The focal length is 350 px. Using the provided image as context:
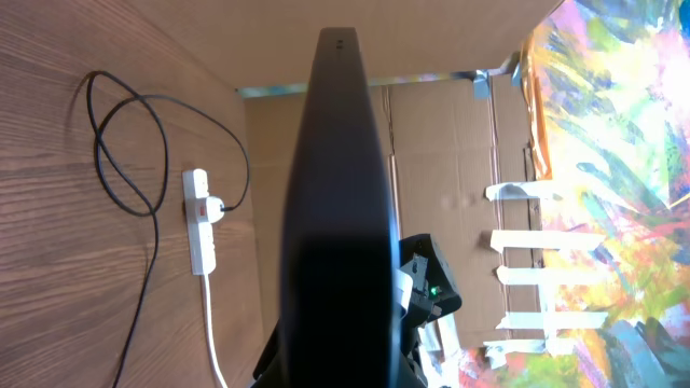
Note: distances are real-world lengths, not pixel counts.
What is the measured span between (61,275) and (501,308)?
107.4 cm

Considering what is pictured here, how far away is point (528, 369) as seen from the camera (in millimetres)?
1067

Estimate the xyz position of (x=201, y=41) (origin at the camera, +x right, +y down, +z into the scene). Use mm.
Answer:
(-295, -312, 709)

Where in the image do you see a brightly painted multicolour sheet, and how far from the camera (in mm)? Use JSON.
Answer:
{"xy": [619, 119], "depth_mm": 1039}

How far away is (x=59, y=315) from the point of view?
0.383 m

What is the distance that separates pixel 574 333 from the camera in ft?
3.480

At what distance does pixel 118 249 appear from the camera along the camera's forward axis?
1.582 ft

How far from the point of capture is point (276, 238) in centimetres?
109.7

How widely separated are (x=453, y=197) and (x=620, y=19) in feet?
2.389

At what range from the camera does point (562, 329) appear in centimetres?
106.1

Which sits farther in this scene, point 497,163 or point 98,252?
point 497,163

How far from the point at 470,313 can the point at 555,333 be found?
268mm

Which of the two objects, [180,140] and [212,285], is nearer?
[180,140]

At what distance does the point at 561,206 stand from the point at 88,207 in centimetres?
114.8

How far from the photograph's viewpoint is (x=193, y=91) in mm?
749

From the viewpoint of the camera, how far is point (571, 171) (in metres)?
1.045

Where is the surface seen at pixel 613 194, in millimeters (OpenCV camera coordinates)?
(806, 0, 1044)

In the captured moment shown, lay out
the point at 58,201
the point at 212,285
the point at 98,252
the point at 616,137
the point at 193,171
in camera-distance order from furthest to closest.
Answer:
the point at 616,137
the point at 212,285
the point at 193,171
the point at 98,252
the point at 58,201
